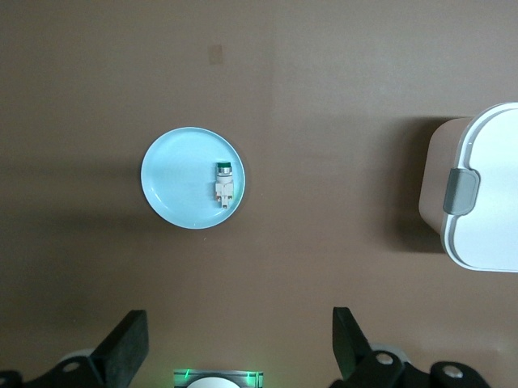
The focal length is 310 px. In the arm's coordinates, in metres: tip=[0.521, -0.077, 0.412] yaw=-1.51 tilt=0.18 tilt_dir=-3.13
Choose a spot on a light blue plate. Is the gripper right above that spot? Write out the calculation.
Light blue plate: at (179, 163)
Going straight down, the gripper lands at: (257, 169)
Offset right in the picture ~ -0.140 m
Offset up in the picture ~ 0.014 m
Picture right, in the arm's axes = (cos(yaw), sin(yaw)) = (cos(-1.51), sin(-1.51)) = (0.061, -0.998)
Picture up, in the arm's axes = (-sin(yaw), cos(yaw)) = (0.998, 0.061)
Move = offset right * picture right + offset up * picture up = -0.140 * (0.061, -0.998) + 0.014 * (0.998, 0.061) = (0.005, 0.141) m
New position = tip + move = (0.521, -0.077) + (0.005, 0.141) = (0.526, 0.064) m
Distance to move = sqrt(0.005**2 + 0.141**2) = 0.141 m
Lined up (within 0.02 m)? 0.141 >= 0.02, so no
